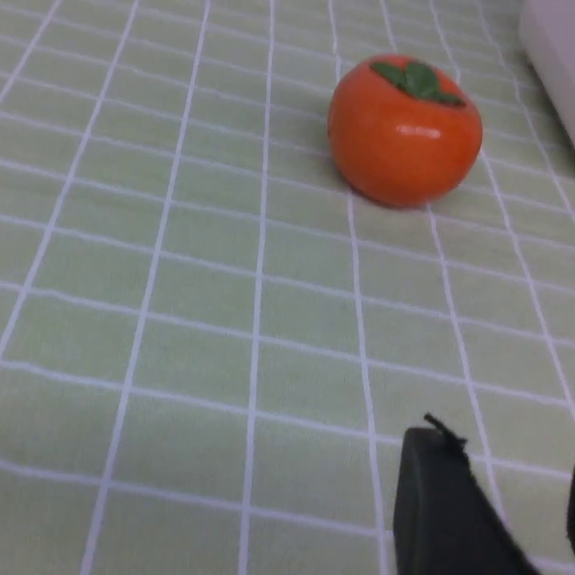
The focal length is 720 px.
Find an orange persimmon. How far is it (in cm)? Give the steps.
Pixel: (403, 116)
Opposite edges: (332, 98), (471, 167)
Size in pixels = sqrt((471 - 332)^2 + (167 - 98)^2) = 155 px
True size: about 7.9 cm
Depth = focal length * true size / size in pixels = 720 * 7.9 / 155 = 36.7 cm
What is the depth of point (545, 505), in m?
0.27
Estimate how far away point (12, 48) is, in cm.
41.6
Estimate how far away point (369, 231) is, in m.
0.37
